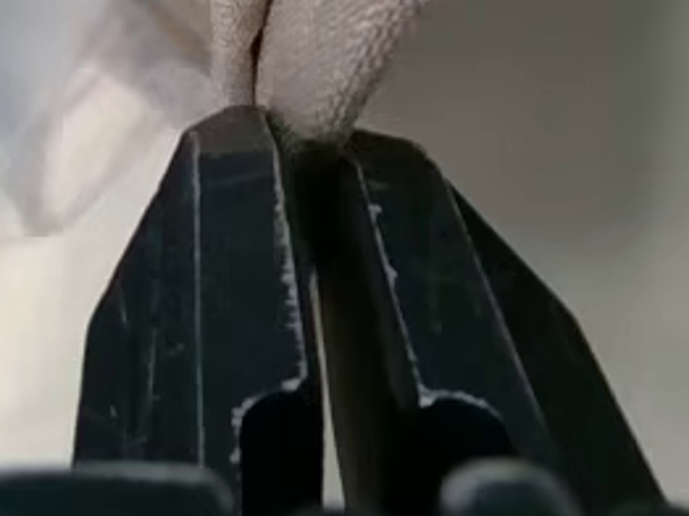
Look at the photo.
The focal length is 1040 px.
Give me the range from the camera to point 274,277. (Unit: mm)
69 millimeters
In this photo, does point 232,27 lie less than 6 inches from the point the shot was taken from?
yep
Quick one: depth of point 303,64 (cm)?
8.8 centimeters
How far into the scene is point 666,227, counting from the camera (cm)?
17.8 centimeters
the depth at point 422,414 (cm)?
6.6 centimeters
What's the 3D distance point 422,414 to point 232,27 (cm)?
4.9 centimeters
